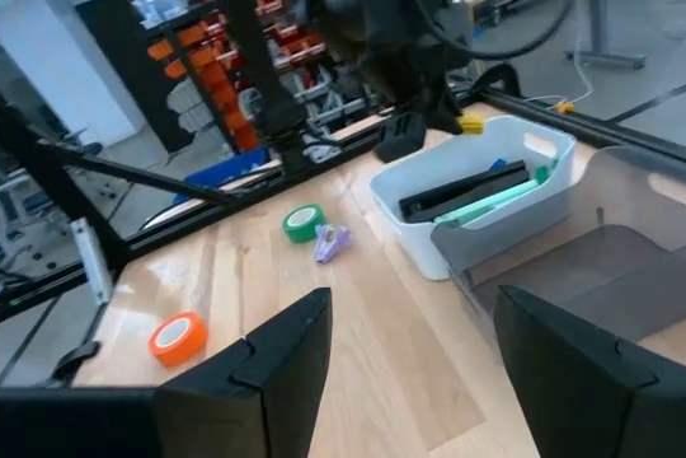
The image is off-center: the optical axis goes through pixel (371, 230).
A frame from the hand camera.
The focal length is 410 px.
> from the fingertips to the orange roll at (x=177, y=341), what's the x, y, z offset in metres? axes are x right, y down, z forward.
(-0.231, 0.104, 0.353)
